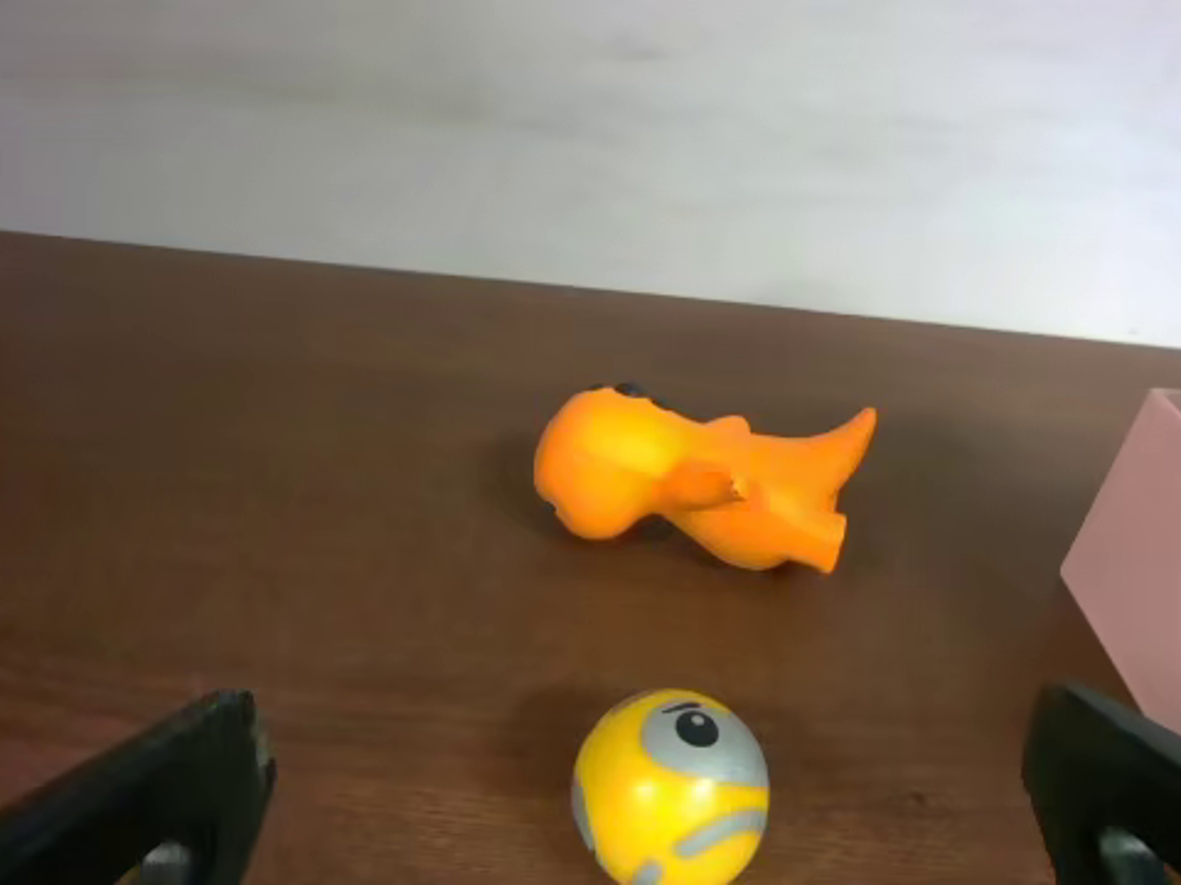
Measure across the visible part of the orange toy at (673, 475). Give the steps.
Real size ≈ 13.0 cm
Opposite edges: (535, 463), (838, 491)
Apparent size = √((838 - 535)² + (491 - 463)²) = 304 px
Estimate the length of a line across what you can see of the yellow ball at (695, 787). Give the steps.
Real size ≈ 5.5 cm
Opposite edges: (574, 787), (766, 787)
Apparent size = 766 - 574 = 192 px
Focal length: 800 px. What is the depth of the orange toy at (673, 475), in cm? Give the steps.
Distance from the camera = focal length · real size / apparent size = 800 · 13.0 / 304 = 34.2 cm
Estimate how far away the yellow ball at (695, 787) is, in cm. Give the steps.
Distance from the camera = focal length · real size / apparent size = 800 · 5.5 / 192 = 22.9 cm
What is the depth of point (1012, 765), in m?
0.287
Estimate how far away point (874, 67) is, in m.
0.529
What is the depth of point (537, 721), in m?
0.285
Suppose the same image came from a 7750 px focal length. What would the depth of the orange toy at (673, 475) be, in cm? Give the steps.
Distance from the camera = focal length · real size / apparent size = 7750 · 13.0 / 304 = 331.4 cm
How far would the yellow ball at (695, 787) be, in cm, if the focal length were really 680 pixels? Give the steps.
Distance from the camera = focal length · real size / apparent size = 680 · 5.5 / 192 = 19.5 cm
